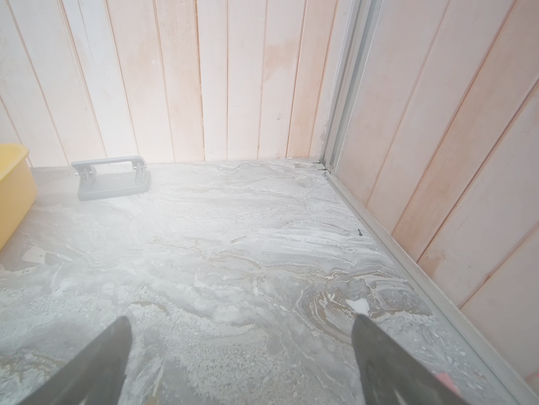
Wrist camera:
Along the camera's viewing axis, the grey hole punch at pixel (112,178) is 0.347m out.
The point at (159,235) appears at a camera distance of 0.282m.
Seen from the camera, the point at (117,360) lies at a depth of 0.079m.
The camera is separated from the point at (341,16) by 0.397m.
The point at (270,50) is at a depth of 0.397m.
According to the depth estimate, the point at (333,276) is 0.262m from the camera.
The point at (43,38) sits 0.318m from the camera.
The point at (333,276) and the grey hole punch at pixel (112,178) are 0.361m apart.
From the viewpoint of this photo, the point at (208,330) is 0.200m away.
